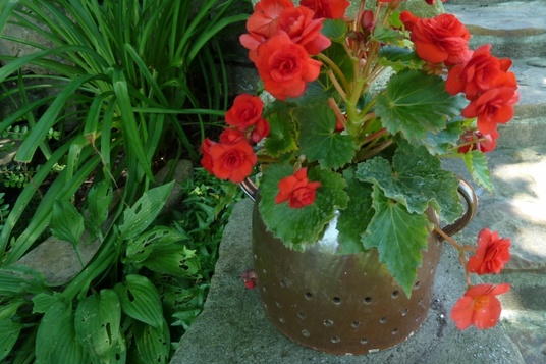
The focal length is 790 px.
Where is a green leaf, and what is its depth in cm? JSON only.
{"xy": [397, 239], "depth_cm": 91.1}
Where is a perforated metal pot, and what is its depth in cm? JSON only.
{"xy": [342, 291], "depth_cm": 98.9}
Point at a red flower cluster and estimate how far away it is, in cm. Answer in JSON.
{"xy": [290, 38], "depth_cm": 84.7}
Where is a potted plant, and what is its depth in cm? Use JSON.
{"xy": [364, 152], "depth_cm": 100.8}
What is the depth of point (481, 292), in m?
0.926
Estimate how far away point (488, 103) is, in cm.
86.7
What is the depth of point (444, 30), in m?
0.883
